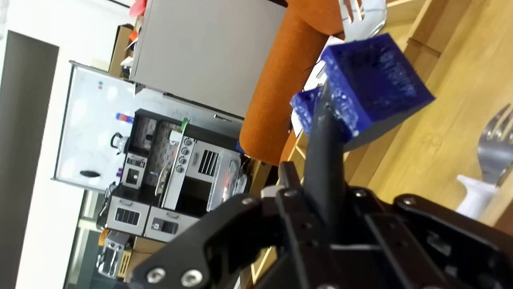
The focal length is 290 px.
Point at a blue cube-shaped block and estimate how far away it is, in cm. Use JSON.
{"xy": [376, 80], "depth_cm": 13.8}
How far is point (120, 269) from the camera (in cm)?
217.5
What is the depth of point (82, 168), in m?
2.02
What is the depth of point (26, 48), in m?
1.91
